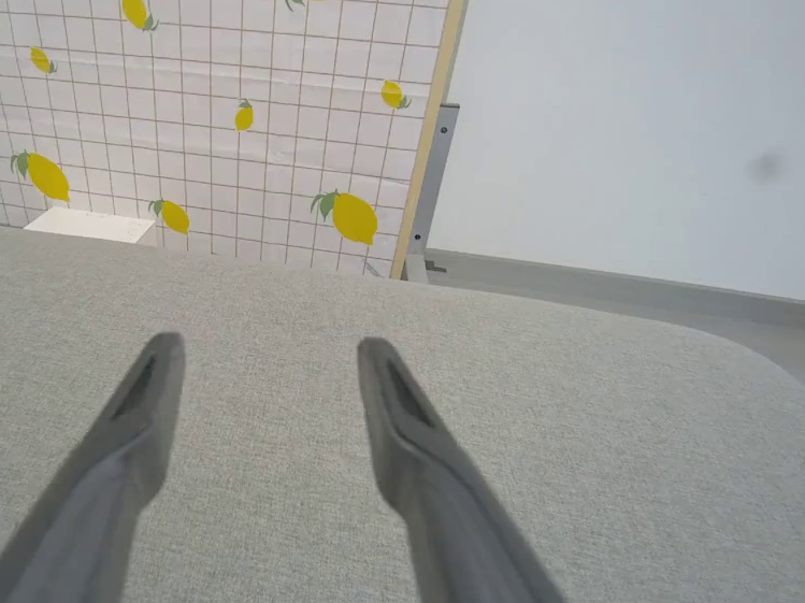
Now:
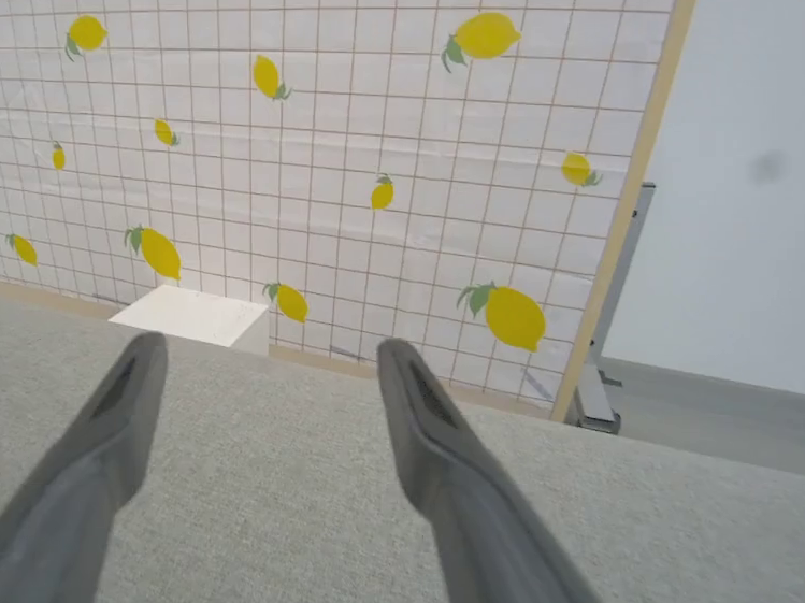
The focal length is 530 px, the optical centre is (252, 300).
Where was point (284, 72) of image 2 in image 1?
[150, 5]
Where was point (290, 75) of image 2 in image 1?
[156, 9]
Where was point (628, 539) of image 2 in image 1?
[361, 321]
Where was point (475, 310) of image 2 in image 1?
[324, 213]
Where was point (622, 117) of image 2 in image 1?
[423, 52]
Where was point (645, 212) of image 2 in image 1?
[452, 128]
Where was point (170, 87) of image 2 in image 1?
[44, 17]
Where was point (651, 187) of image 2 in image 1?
[455, 108]
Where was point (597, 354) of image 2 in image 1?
[422, 246]
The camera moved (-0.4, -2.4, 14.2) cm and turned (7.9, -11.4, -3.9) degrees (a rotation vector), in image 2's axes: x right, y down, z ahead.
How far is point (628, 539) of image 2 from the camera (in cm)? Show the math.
Same point in image 1: (361, 321)
Lens distortion: small
Without the rotation = (361, 321) rotated by (-7.9, 11.4, 3.9) degrees = (476, 411)
Parallax in x = 476 - 628 = -152 px
Pixels from centre = 476 - 252 = 224 px
Depth = (focal length · move right - pixels from centre · move ahead) / parallax = (530 · (-0.4) - 224 · 14.2) / (-152) = (-212 - 3180.8) / (-152) = -3392.8 / (-152) = 22.3 cm
